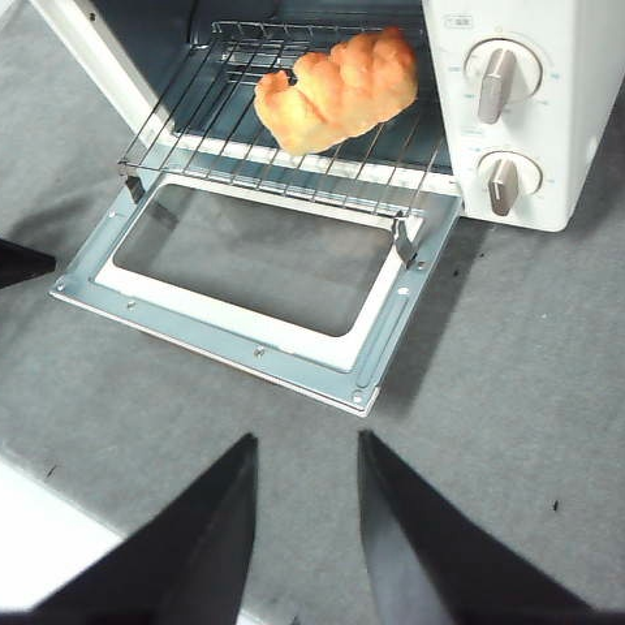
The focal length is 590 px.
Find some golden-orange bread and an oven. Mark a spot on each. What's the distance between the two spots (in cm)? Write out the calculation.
Golden-orange bread: at (360, 85), depth ≈ 36.4 cm
Oven: at (284, 266), depth ≈ 46.8 cm
Gap across the image ≈ 11.6 cm
Depth gap = 46.8 - 36.4 = 10.4 cm
Straight-line distance = √(gap across the image² + depth gap²) = √(11.6² + 10.4²) = 15.6 cm
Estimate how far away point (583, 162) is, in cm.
35.2
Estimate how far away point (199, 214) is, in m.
0.53
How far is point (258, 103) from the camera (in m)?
0.38
